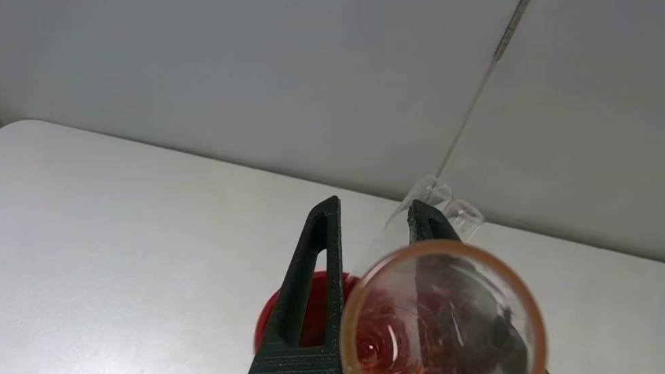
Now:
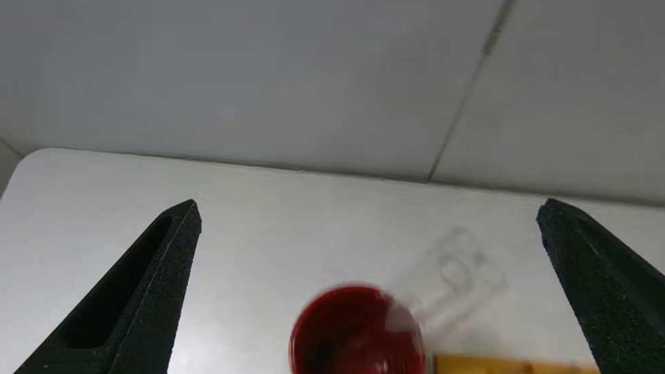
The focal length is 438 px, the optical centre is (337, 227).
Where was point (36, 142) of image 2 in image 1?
[21, 111]
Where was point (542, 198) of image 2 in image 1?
[535, 236]
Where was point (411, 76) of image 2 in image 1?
[419, 77]
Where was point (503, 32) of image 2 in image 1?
[515, 37]
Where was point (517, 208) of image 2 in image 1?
[510, 243]
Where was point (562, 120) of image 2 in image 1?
[563, 146]
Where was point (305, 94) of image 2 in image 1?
[309, 86]
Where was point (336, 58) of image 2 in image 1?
[346, 48]
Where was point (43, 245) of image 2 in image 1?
[2, 213]
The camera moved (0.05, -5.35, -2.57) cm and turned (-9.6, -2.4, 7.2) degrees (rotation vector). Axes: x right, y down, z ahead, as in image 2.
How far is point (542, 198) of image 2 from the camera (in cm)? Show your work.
Same point in image 1: (535, 236)
Lens distortion: small
With the camera's turn undone = (535, 236) rotated by (9.6, 2.4, -7.2) degrees = (556, 135)
Shift in y = 135 − 198 = -63 px
Pixels from centre = 135 − 227 = -92 px
Depth = (focal length × move down − pixels from centre × move ahead) ÷ shift = (438 × (-5.35) − (-92) × (-2.57)) ÷ (-63) = (-2343.3 − 236.44) ÷ (-63) = -2579.74 ÷ (-63) = 40.9 cm
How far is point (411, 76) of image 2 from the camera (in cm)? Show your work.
Same point in image 1: (419, 77)
Lens distortion: small
With the camera's turn undone = (419, 77) rotated by (9.6, 2.4, -7.2) degrees = (419, -24)
Shift in y = -24 − 76 = -100 px
Pixels from centre = -24 − 227 = -251 px
Depth = (focal length × move down − pixels from centre × move ahead) ÷ shift = (438 × (-5.35) − (-251) × (-2.57)) ÷ (-100) = (-2343.3 − 645.07) ÷ (-100) = -2988.37 ÷ (-100) = 29.9 cm
